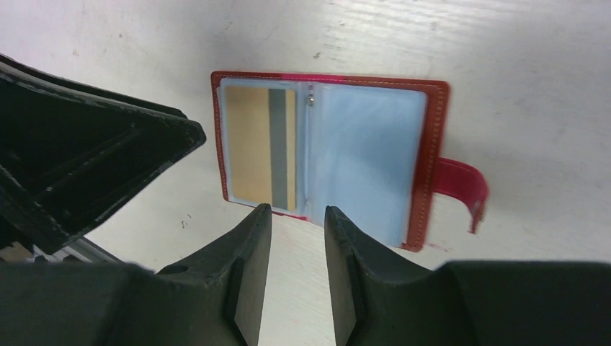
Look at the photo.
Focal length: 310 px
> What forward distance along the tool axis separates the fingertips from the card holder located at 329,138?
[1] 3.5 centimeters
[2] 1.9 centimeters
[3] 1.0 centimeters
[4] 6.6 centimeters
[4] 6.6 centimeters
> Robot self-check: advance 4.8 centimeters in gripper direction; still short of the tan credit card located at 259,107?
[1] Yes
[2] No
[1] Yes
> Should the jaws be shifted right to match up with the card holder located at 329,138?
[1] Yes
[2] No
[1] Yes
> How far is the tan credit card laterally from where the fingertips are?
[1] 2.7 centimeters right
[2] 2.7 centimeters left
[2] 2.7 centimeters left
